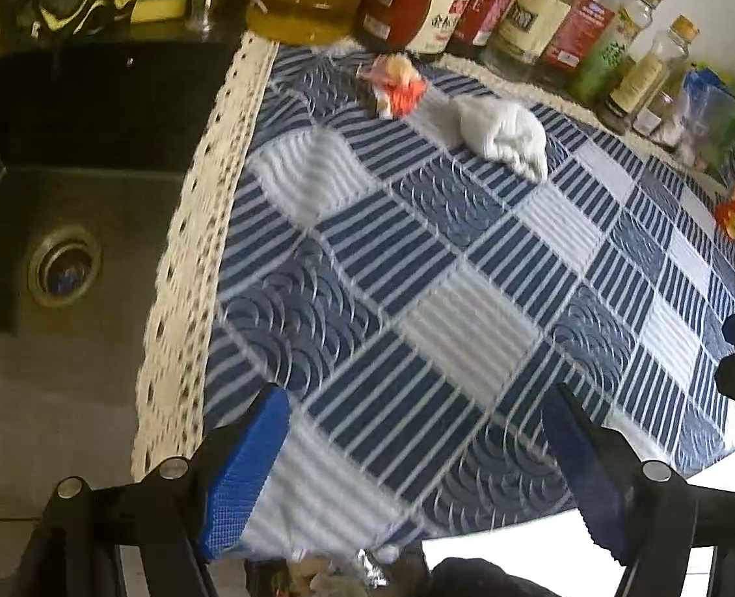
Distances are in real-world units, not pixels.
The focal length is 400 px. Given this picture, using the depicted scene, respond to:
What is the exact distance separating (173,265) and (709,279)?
21.14 inches

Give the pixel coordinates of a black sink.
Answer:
[26, 216]

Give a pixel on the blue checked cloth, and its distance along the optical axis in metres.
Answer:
(449, 275), 0.252 metres

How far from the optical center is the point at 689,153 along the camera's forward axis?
0.463 m

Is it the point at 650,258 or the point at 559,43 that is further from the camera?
the point at 559,43

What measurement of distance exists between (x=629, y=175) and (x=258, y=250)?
1.398ft

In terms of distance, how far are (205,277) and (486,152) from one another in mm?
229

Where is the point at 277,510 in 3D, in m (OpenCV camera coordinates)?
(-0.044, 0.097, 0.164)

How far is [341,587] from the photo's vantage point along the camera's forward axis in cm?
46.1

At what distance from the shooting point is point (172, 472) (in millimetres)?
76

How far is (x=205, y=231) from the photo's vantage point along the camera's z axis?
218 millimetres

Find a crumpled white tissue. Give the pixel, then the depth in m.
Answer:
(505, 135), 0.290 m

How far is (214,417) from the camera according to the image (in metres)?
0.175

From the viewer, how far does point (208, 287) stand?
0.204m

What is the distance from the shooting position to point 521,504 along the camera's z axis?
0.192m

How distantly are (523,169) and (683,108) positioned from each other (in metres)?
0.408

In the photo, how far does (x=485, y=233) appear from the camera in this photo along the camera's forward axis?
27.8cm

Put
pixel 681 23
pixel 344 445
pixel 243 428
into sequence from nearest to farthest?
pixel 243 428, pixel 344 445, pixel 681 23

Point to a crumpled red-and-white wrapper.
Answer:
(395, 88)

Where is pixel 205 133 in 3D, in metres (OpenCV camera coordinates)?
(-0.117, -0.113, 0.250)

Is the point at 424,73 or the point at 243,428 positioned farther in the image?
the point at 424,73
